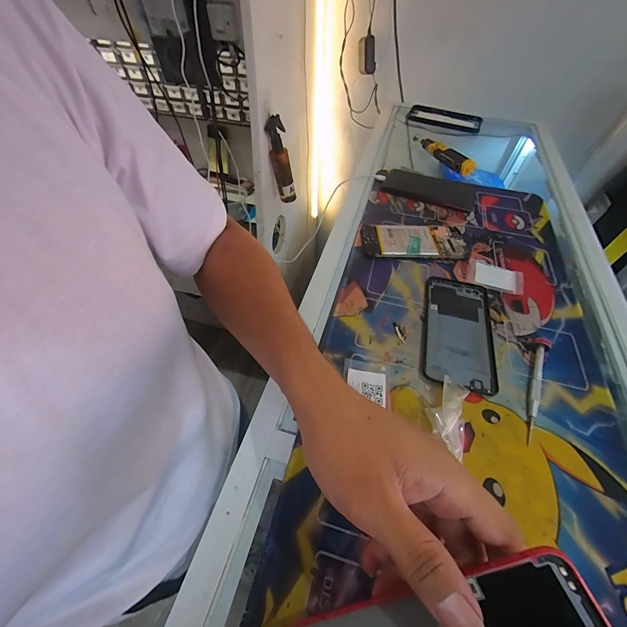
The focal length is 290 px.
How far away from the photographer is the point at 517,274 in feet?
1.284

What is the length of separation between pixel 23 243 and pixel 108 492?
0.505 ft

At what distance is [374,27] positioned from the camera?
0.631 m

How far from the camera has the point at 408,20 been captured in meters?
0.594

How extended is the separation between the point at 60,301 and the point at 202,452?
0.715ft

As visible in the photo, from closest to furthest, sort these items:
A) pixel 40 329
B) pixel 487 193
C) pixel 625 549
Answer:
pixel 40 329 → pixel 625 549 → pixel 487 193

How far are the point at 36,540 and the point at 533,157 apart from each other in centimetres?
104.9

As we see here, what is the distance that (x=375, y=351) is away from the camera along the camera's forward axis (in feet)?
1.068

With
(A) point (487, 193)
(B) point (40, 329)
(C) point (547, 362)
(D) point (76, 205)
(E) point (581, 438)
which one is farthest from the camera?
(A) point (487, 193)

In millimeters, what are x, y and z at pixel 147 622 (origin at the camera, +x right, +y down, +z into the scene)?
(-531, 991, 929)

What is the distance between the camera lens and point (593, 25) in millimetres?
390

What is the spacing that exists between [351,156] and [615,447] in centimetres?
88.2

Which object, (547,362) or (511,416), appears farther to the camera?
(547,362)

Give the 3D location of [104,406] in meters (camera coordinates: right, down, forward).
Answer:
(-0.127, 0.057, 0.177)

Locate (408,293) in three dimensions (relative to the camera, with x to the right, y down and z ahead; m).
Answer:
(0.123, -0.027, 0.377)

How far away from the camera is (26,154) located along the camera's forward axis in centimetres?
14.4

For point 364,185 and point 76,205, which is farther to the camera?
point 364,185

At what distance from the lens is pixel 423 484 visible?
153 mm

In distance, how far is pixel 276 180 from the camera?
62.0 cm

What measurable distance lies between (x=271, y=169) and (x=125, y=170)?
17.73 inches

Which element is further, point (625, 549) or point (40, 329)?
point (625, 549)

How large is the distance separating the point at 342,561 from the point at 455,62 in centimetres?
82.6

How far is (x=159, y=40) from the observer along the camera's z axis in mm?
516
